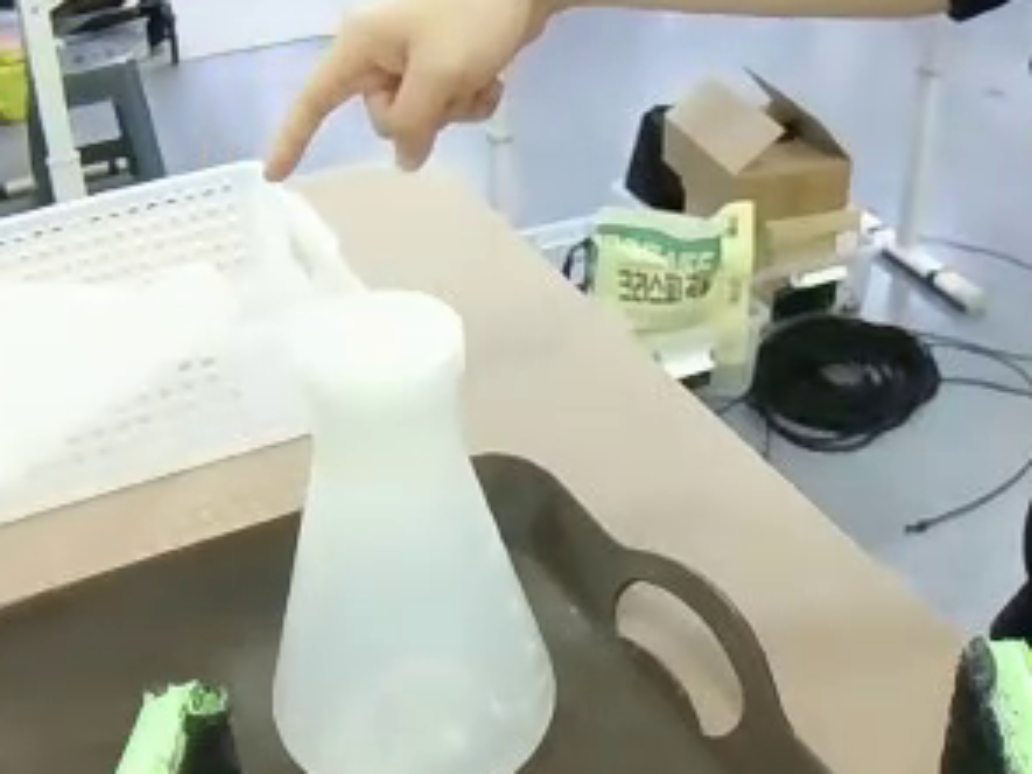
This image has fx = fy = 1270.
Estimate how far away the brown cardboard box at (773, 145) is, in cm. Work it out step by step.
Physical span: about 26.5 cm
Edge pixels: (680, 171), (825, 132)
Span in the image = sqrt((825 - 680)^2 + (171 - 132)^2) = 150 px
Distance = focal length * physical span / span in the image = 1270 * 26.5 / 150 = 224.4 cm
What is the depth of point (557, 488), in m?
0.548
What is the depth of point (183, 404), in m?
0.589
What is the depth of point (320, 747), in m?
0.422
